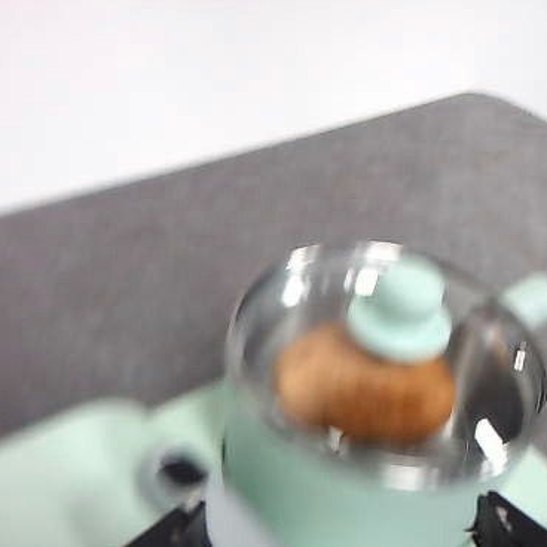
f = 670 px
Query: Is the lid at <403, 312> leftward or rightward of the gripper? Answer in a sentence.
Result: The side of the gripper that the lid at <403, 312> is on is the right.
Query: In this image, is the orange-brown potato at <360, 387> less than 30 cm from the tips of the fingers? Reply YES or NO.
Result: YES.
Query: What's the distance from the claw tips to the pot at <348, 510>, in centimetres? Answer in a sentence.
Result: The pot at <348, 510> sits 17.6 cm from the gripper's fingertips.
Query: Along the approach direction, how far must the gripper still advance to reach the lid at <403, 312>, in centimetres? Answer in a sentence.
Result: The forward distance from the fingertips along the gripper's axis to the lid at <403, 312> is 18.1 cm.
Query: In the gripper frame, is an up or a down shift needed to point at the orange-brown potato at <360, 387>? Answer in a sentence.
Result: In the tool frame, pointing straight at the orange-brown potato at <360, 387> requires the gripper to move down.
